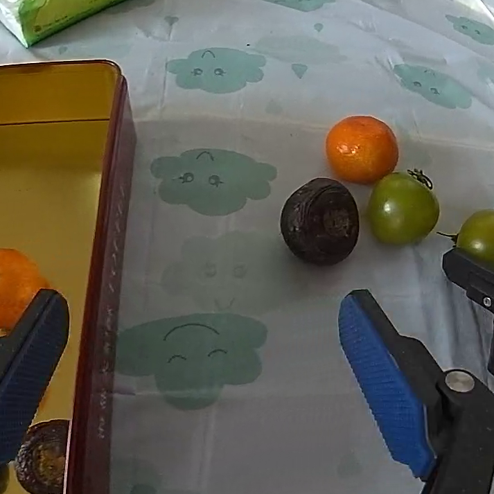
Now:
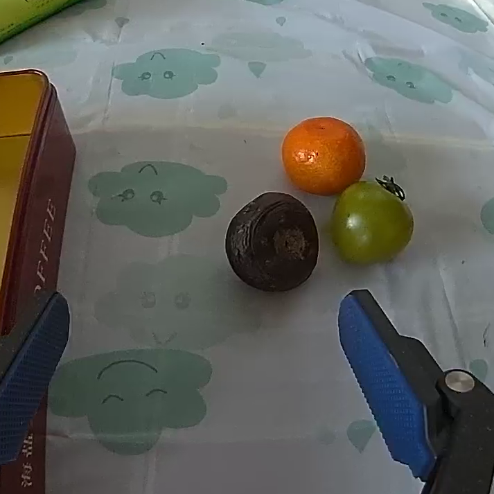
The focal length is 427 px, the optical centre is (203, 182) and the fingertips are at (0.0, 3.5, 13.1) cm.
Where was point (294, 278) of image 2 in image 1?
[339, 253]
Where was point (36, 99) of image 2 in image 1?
[110, 87]
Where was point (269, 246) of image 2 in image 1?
[320, 224]
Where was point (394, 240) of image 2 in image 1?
[423, 224]
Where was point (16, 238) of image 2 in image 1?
[102, 212]
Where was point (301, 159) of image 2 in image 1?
[344, 151]
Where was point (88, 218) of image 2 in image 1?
[151, 197]
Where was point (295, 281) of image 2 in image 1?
[340, 256]
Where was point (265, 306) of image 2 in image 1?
[314, 277]
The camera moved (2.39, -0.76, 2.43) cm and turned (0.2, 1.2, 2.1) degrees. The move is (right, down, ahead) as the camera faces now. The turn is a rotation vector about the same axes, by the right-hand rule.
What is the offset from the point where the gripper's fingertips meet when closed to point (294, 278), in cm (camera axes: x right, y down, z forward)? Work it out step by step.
In image 1: (339, 253)
Lens distortion: too large to triangulate
Estimated depth ≈ 16.9 cm
Right of the camera ≈ 3.8 cm
Down from the camera ≈ 4.0 cm
Offset = (right, down, depth) - fingertips = (3.8, 4.0, 16.9) - (0.0, 3.5, 13.1) = (3.8, 0.5, 3.8) cm
Between the fingers? no
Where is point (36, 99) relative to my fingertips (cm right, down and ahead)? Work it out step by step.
In image 1: (110, 87)
Lens distortion: too large to triangulate
Estimated depth ≈ 20.9 cm
Right of the camera ≈ -8.7 cm
Down from the camera ≈ -4.3 cm
Offset = (right, down, depth) - fingertips = (-8.7, -4.3, 20.9) - (0.0, 3.5, 13.1) = (-8.7, -7.8, 7.8) cm
Between the fingers? no
